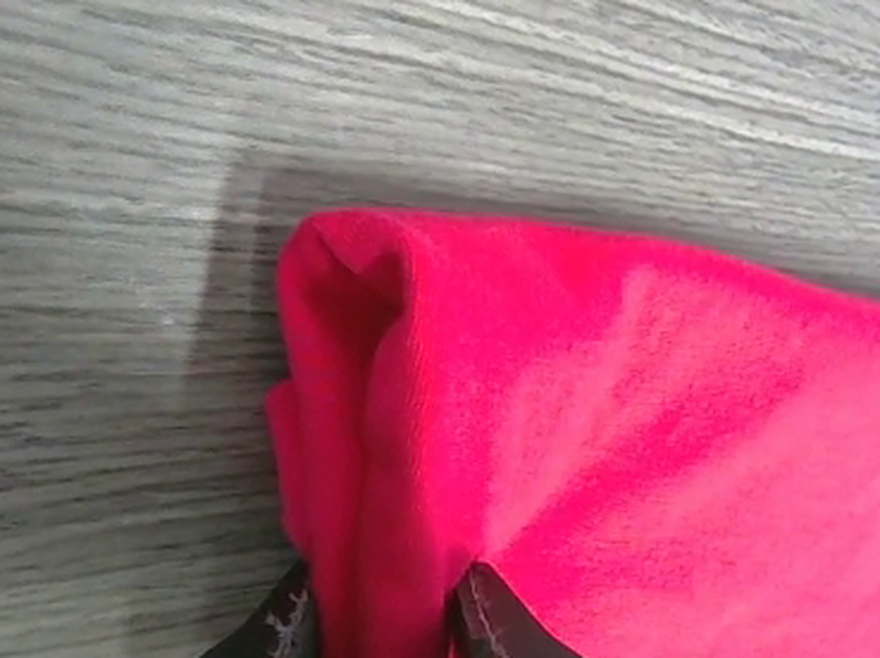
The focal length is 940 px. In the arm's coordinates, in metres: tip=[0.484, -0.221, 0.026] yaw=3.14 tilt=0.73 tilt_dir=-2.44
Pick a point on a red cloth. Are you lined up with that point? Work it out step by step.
Red cloth: pixel (392, 601)
Where the gripper would land if it went straight down: (360, 549)
Error right in the image ≈ -0.009 m (as if seen from straight overhead; perspective puts the point's pixel right of the landing spot)
Error up in the image ≈ 0.006 m (as if seen from straight overhead; perspective puts the point's pixel below the landing spot)
Image right, in the arm's axes = (cos(yaw), sin(yaw)) = (cos(3.14), sin(3.14)) = (-1.000, 0.002)
Image up, in the arm's axes = (-sin(yaw), cos(yaw)) = (-0.002, -1.000)
Move = error right * image right + error up * image up = -0.009 * (-1.000, 0.002) + 0.006 * (-0.002, -1.000) = (0.009, -0.006) m
New position = tip + move = (0.484, -0.221) + (0.009, -0.006) = (0.493, -0.227) m
Length of the move = sqrt(0.009^2 + (-0.006)^2) = 0.011 m
Lined up (within 0.02 m)? 0.011 < 0.02, so yes
